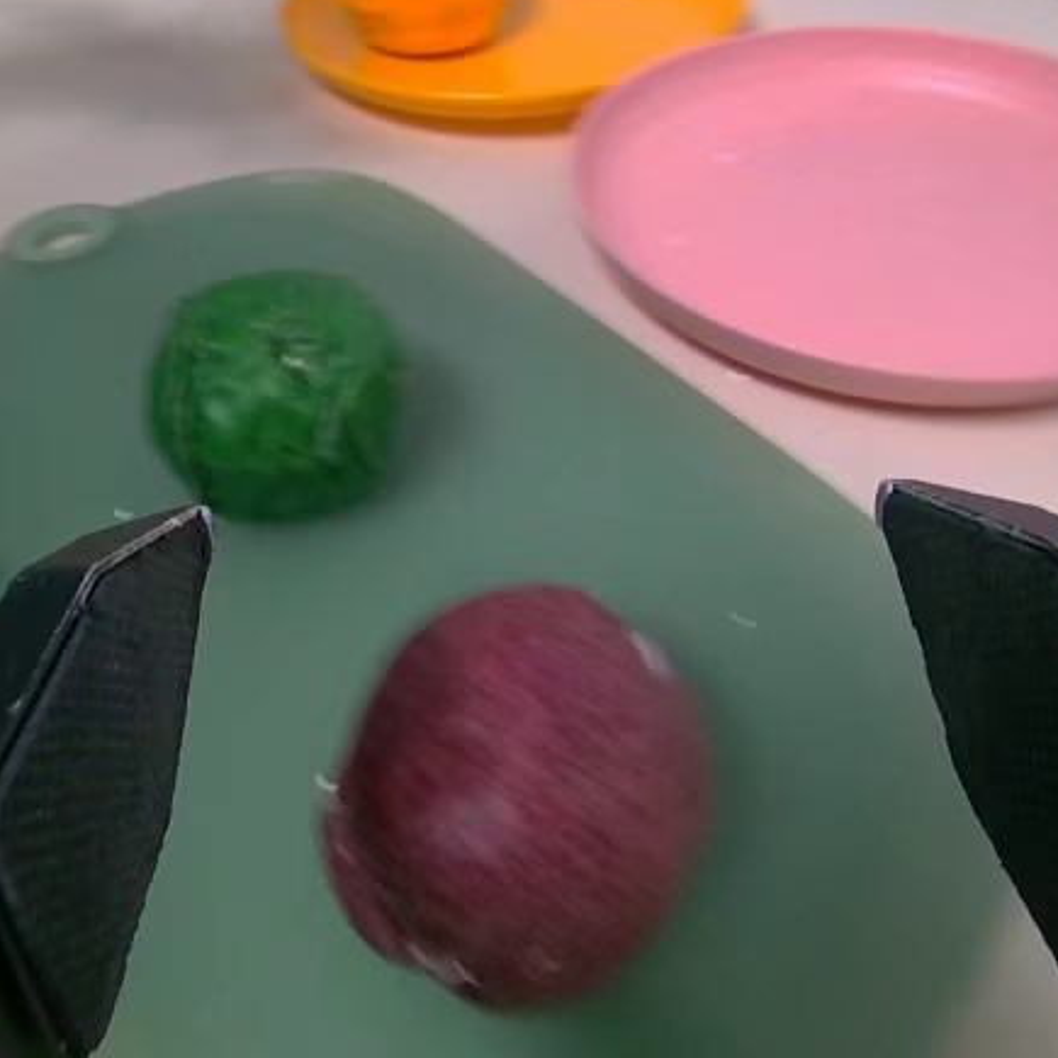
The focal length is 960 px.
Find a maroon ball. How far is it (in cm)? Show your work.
Pixel: (524, 791)
Edge pixels: (426, 973), (624, 624)
Size in the image = sqrt((624 - 426)^2 + (973 - 624)^2) = 401 px
True size ≈ 5.8 cm
Depth = focal length * true size / size in the image = 960 * 5.8 / 401 = 13.9 cm
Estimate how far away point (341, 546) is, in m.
0.225
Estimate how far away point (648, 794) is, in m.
0.133
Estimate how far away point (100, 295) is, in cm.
29.7
